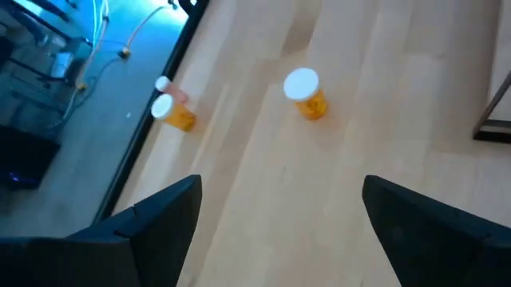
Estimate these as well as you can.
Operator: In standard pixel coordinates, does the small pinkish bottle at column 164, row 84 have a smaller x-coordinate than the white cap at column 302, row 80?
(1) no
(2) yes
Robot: (2) yes
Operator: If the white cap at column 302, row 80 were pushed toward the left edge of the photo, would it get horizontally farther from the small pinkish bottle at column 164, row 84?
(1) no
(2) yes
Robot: (1) no
